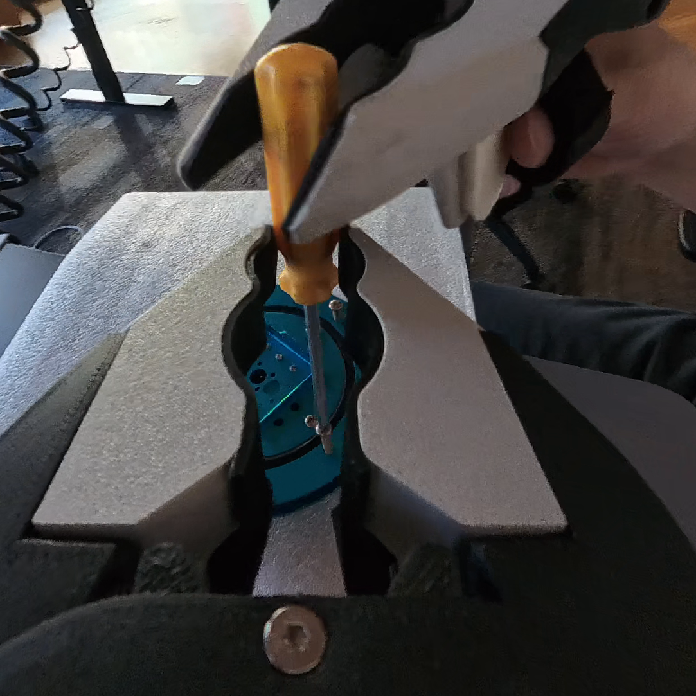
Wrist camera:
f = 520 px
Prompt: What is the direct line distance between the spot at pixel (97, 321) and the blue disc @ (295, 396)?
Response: ~16.2cm

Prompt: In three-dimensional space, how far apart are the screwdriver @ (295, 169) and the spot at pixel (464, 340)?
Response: ~5.1cm

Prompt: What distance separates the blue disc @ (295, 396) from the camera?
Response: ~23.9cm

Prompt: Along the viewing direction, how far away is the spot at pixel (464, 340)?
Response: ~9.5cm

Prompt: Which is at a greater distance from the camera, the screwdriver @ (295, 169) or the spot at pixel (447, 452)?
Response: the screwdriver @ (295, 169)

